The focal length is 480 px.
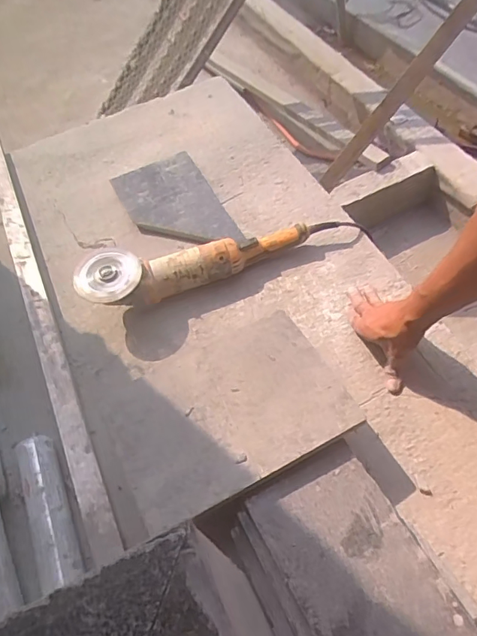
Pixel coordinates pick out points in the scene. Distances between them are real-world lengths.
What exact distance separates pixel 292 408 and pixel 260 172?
596 millimetres

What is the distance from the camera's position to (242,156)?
41.36 inches

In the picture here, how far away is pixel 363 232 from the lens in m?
0.884

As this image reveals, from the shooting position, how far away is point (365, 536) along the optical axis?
0.534 m

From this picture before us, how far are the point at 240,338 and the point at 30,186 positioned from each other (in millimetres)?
672

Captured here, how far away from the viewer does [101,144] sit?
1.111 meters

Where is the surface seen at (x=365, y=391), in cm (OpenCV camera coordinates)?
(19.0, 11.0, 71.2)

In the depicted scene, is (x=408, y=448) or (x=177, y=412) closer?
(x=177, y=412)

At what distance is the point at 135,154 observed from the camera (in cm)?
108.7

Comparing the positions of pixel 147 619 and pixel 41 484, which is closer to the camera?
pixel 147 619

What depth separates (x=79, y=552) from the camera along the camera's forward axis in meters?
0.595

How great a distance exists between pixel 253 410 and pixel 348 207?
133.1 cm

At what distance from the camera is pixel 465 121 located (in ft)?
7.489

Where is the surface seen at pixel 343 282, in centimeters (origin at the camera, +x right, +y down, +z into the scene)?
(18.2, -6.1, 82.6)

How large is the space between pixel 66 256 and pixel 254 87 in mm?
1935

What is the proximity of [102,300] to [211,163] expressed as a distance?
45.2 centimetres

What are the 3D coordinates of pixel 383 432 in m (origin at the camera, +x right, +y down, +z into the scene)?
(0.204, 0.162, 0.675)

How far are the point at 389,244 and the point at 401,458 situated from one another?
4.557 feet

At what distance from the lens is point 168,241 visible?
3.008 feet

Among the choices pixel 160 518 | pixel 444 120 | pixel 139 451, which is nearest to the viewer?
pixel 160 518

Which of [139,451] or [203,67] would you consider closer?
[139,451]

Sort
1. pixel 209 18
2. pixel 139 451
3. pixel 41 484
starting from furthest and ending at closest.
pixel 209 18 > pixel 41 484 > pixel 139 451

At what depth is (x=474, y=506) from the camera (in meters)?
0.616
